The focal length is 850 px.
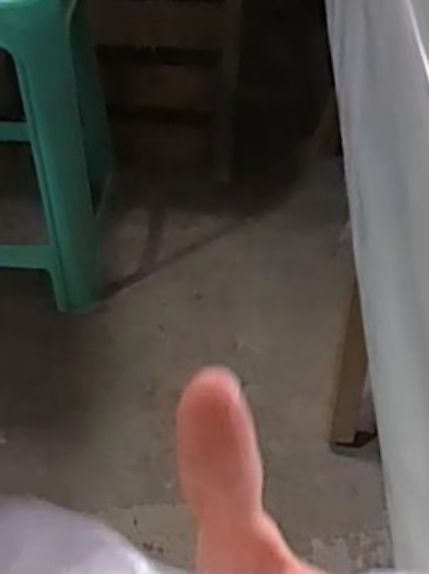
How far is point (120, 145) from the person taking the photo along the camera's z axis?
190.3 cm

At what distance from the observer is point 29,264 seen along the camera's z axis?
4.786 feet

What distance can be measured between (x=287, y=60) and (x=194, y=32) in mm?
202

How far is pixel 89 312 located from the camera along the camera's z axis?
5.120 ft

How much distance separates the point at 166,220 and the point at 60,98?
0.30 m

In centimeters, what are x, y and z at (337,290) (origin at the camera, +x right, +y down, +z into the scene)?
(21.2, 0.7, 148.3)

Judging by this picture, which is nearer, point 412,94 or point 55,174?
point 412,94

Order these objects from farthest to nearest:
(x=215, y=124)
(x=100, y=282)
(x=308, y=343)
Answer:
(x=215, y=124), (x=100, y=282), (x=308, y=343)

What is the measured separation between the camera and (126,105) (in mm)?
1833

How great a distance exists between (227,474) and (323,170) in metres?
1.65

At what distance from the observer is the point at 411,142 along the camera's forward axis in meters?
0.74

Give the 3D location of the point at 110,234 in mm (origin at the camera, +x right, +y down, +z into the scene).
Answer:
(-201, -101, 1641)

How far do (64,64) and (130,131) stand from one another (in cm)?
39.0

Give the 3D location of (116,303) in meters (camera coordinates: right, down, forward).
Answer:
(-0.183, 0.030, 1.574)

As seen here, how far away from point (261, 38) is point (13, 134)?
542 millimetres

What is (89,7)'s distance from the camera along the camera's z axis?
173.7 cm

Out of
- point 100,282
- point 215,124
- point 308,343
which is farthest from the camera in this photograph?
point 215,124

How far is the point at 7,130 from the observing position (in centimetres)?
165.0

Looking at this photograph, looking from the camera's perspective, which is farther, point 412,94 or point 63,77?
point 63,77

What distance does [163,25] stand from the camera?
5.802 ft

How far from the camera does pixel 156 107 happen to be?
5.947ft

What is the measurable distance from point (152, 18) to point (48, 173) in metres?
0.39
